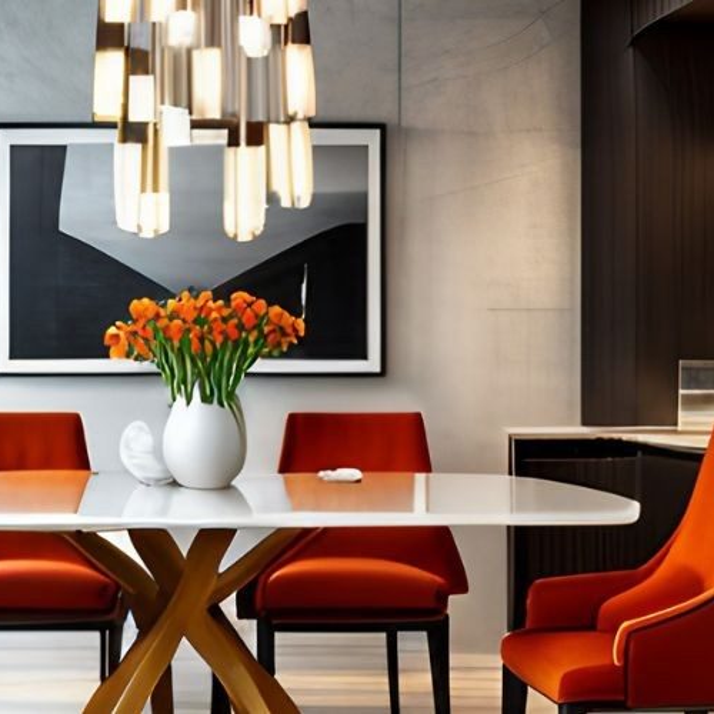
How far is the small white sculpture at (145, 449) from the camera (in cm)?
338.9
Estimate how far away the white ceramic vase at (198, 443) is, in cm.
326.6
